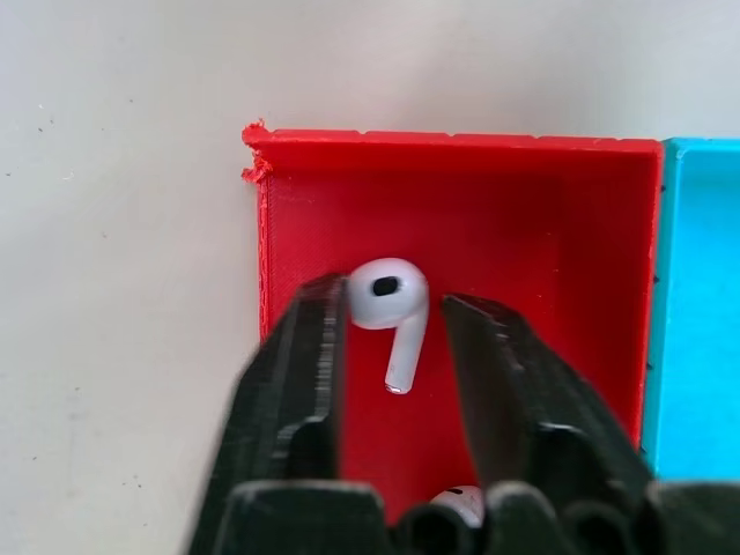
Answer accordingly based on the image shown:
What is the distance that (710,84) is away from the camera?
0.398ft

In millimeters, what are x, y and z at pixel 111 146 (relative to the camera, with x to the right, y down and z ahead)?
(-62, -32, 113)

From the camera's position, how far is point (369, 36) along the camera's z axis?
11.3 centimetres

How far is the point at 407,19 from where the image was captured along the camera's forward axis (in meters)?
0.113

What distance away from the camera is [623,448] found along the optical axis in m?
0.062

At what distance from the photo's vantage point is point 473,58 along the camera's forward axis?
115 millimetres

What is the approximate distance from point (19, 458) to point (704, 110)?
0.208m

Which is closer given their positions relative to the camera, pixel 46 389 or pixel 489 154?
pixel 489 154

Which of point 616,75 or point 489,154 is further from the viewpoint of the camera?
point 616,75

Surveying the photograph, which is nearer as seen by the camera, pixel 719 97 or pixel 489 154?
pixel 489 154

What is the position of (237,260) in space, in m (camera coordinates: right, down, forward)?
(-0.031, -0.004, 0.115)

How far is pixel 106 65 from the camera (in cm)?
11.1

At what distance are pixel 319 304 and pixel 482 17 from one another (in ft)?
0.282

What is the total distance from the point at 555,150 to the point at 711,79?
0.244ft

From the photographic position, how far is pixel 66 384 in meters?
0.121

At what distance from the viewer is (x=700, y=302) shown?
11.8cm

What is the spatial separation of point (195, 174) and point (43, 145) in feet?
0.124
